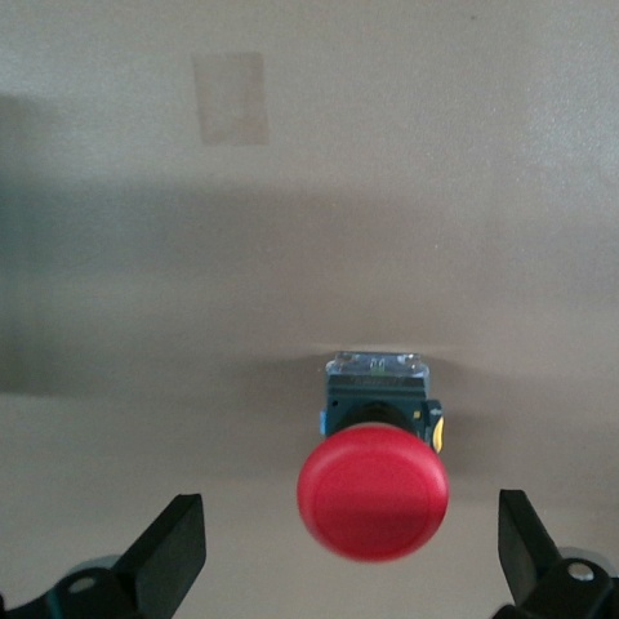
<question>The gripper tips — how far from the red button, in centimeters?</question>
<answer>4.5</answer>
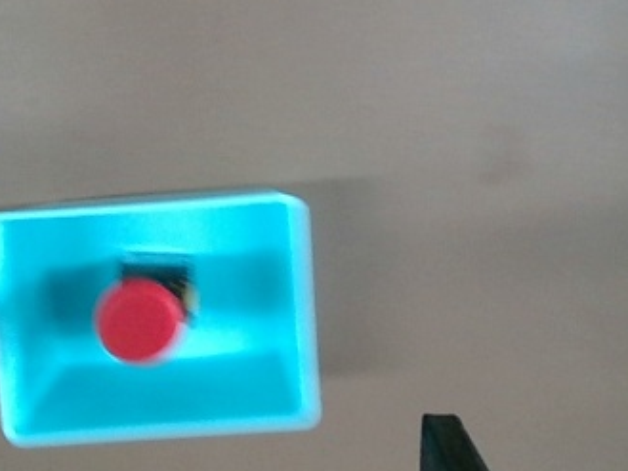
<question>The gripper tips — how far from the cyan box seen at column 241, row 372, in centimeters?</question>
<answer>22.9</answer>
